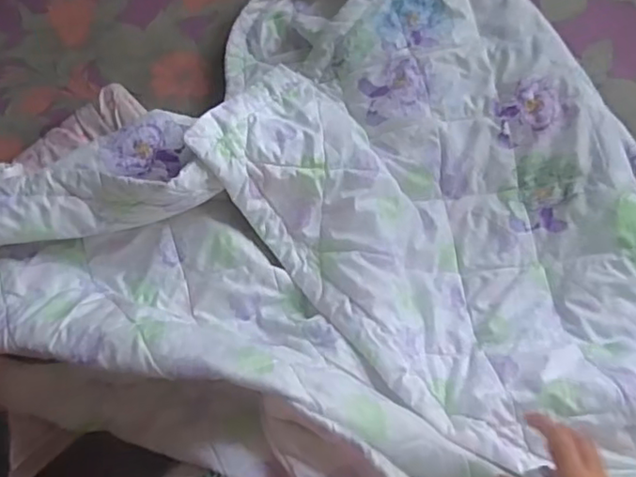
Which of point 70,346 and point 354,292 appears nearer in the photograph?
point 70,346

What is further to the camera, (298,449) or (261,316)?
(261,316)

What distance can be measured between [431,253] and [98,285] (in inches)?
15.58

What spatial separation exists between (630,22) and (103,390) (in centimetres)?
90.3

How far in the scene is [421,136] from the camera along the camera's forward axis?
0.78 m

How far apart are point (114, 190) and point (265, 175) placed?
0.559ft

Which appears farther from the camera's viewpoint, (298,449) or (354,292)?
(354,292)

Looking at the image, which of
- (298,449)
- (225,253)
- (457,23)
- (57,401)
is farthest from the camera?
(457,23)

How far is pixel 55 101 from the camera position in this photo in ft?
2.68

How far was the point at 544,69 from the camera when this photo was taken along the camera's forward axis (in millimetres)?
806

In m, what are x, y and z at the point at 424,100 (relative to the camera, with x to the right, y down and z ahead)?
(0.135, -0.182, 0.789)

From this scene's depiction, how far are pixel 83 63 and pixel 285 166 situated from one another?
38.1 centimetres

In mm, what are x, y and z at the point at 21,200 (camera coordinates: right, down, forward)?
(-325, -42, 623)

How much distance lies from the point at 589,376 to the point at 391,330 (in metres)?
0.19

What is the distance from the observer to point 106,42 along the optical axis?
83.9 centimetres

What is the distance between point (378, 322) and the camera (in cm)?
66.0

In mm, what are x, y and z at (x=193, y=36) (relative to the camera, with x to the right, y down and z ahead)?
(-191, -308, 870)

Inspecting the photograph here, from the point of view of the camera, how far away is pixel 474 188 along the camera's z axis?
80.0 centimetres

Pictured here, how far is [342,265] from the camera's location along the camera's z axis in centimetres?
69.4

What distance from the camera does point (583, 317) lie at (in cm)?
71.9

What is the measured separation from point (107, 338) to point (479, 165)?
19.90 inches

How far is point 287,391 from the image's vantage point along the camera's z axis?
530 millimetres

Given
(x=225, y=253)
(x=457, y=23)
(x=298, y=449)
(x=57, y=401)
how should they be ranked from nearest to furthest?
(x=298, y=449)
(x=57, y=401)
(x=225, y=253)
(x=457, y=23)
